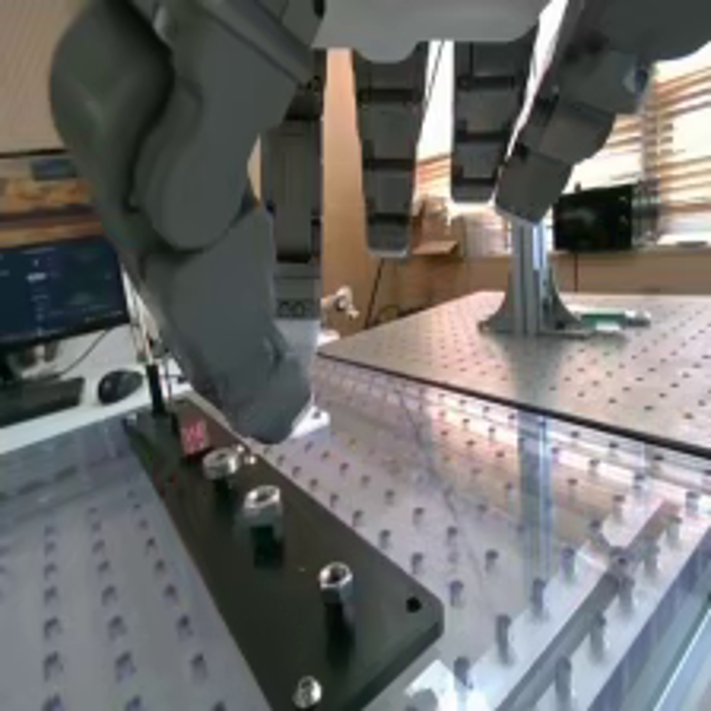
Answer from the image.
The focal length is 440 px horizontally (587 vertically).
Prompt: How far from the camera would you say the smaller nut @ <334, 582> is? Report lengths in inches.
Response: ~6.9 in.

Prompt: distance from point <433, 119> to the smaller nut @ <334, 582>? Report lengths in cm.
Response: ~350.6 cm.

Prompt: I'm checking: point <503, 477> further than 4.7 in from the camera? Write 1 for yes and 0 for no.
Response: 1

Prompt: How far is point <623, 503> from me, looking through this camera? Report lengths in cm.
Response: ~22.1 cm.

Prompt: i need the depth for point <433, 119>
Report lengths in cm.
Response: ~332.6 cm.

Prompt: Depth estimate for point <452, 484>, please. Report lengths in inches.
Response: ~10.3 in.

